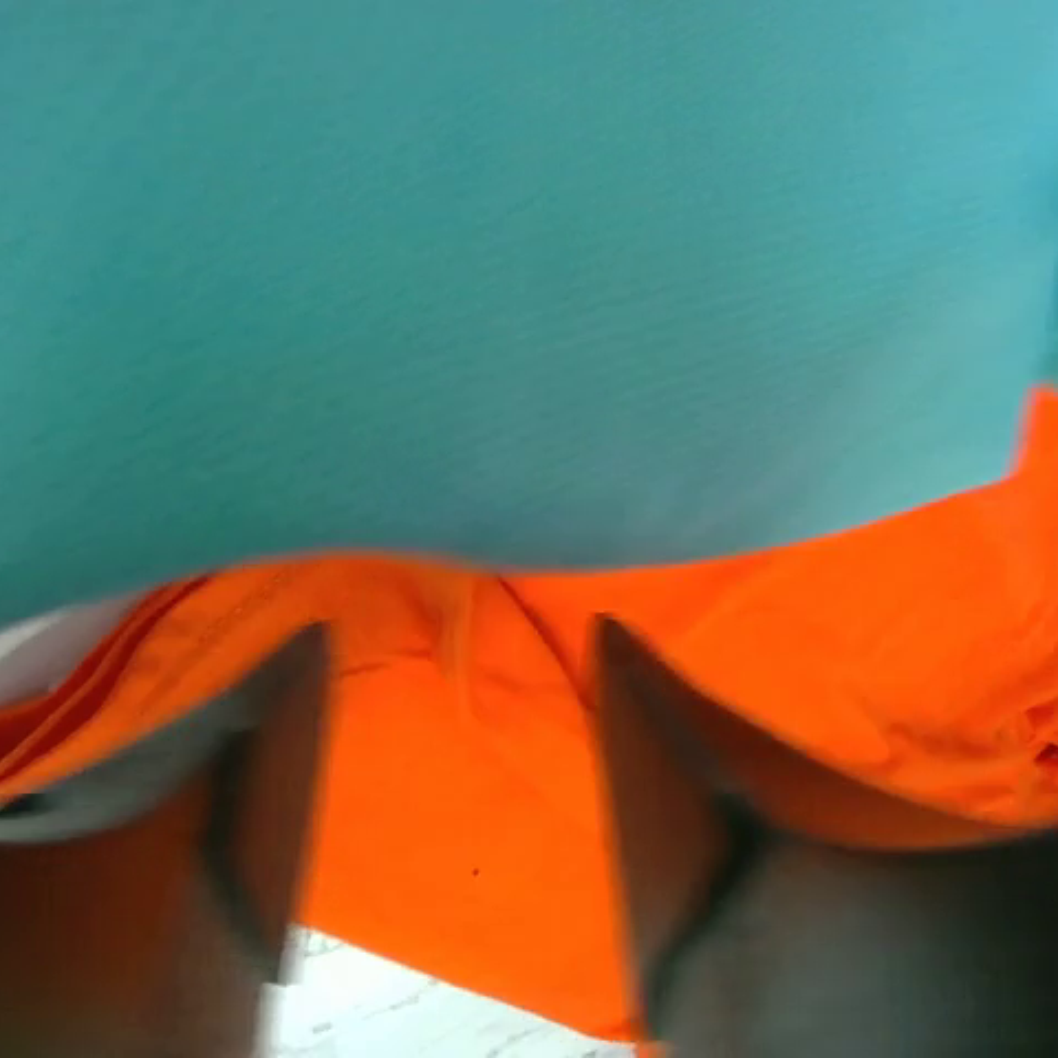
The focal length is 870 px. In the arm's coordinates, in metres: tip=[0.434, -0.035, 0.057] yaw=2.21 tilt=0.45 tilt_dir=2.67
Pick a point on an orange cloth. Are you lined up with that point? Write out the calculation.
Orange cloth: at (911, 644)
Going straight down, the gripper lands at: (376, 504)
Offset right in the image ≈ 0.199 m
Offset up in the image ≈ -0.126 m
Image right, in the arm's axes = (cos(yaw), sin(yaw)) = (cos(2.21), sin(2.21)) = (-0.597, 0.803)
Image up, in the arm's axes = (-sin(yaw), cos(yaw)) = (-0.803, -0.597)
Move = offset right × image right + offset up × image up = 0.199 × (-0.597, 0.803) + (-0.126) × (-0.803, -0.597) = (-0.018, 0.235) m
New position = tip + move = (0.434, -0.035) + (-0.018, 0.235) = (0.416, 0.200) m
Length of the move = √((-0.018)² + 0.235²) = 0.236 m
Lined up (within 0.02 m)? 0.236 ≥ 0.02, so no
